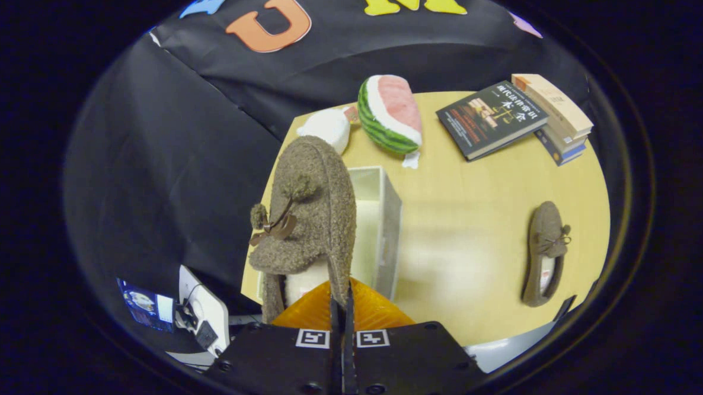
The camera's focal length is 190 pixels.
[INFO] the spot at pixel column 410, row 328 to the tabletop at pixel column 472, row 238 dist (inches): 12.9
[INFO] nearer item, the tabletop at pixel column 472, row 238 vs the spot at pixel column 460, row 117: tabletop at pixel column 472, row 238
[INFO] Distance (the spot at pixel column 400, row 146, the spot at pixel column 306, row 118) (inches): 20.3
